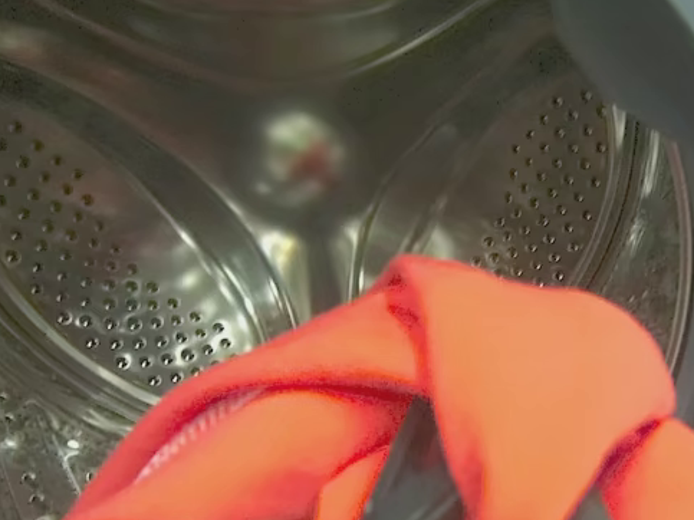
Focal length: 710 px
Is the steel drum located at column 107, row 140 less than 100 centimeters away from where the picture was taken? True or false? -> True
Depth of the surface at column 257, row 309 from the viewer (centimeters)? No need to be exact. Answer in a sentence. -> The distance from the camera to the surface at column 257, row 309 is 54 centimeters.
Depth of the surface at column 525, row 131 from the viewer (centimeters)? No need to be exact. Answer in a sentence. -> The camera is separated from the surface at column 525, row 131 by 46 centimeters.
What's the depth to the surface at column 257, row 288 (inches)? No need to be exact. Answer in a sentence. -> From the viewpoint of this photo, the surface at column 257, row 288 is 21 inches away.
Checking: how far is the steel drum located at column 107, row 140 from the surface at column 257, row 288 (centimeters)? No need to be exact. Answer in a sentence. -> Measured point to point, the steel drum located at column 107, row 140 and the surface at column 257, row 288 are 14 centimeters apart.
